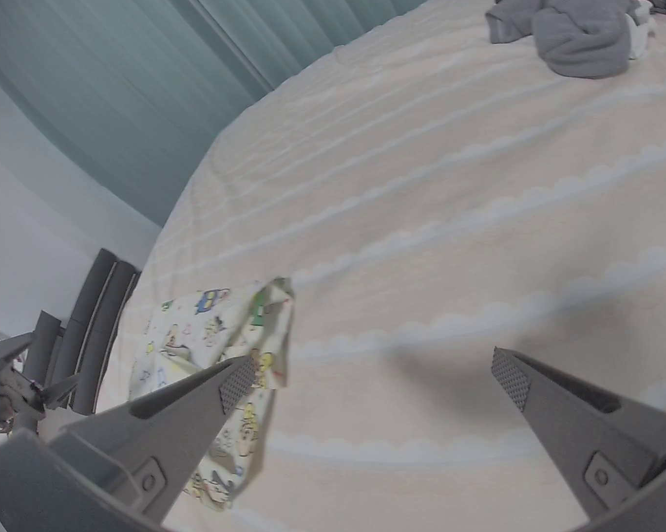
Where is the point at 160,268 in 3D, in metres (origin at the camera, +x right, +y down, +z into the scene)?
(-0.466, 0.017, 0.622)

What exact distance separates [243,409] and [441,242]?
23.5cm

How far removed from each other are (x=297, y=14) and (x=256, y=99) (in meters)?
0.520

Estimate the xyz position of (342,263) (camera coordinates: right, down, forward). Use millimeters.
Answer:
(9, -2, 240)

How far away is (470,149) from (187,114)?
171.1 cm

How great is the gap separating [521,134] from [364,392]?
0.261 m

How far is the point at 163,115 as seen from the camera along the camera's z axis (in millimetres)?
1280

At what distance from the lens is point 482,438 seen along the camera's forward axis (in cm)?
11.4

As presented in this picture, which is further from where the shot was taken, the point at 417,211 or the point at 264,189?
the point at 264,189

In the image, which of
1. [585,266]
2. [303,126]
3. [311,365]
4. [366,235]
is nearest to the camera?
[585,266]

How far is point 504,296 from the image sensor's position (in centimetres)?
14.0

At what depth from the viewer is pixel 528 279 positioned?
0.134 meters

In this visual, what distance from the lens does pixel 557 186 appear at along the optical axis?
0.139 metres

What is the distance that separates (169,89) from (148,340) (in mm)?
1545

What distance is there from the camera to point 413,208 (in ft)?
0.707

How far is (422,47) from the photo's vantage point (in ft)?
1.206

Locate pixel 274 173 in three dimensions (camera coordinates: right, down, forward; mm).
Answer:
(-112, -169, 447)

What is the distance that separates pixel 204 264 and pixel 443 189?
0.414m

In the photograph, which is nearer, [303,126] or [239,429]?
[239,429]

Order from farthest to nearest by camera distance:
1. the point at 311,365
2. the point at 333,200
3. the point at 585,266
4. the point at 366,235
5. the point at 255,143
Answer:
the point at 255,143, the point at 333,200, the point at 366,235, the point at 311,365, the point at 585,266

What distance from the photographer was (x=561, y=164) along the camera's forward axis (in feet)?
0.459

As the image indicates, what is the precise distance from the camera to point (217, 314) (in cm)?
26.9

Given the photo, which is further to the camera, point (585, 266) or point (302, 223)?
point (302, 223)
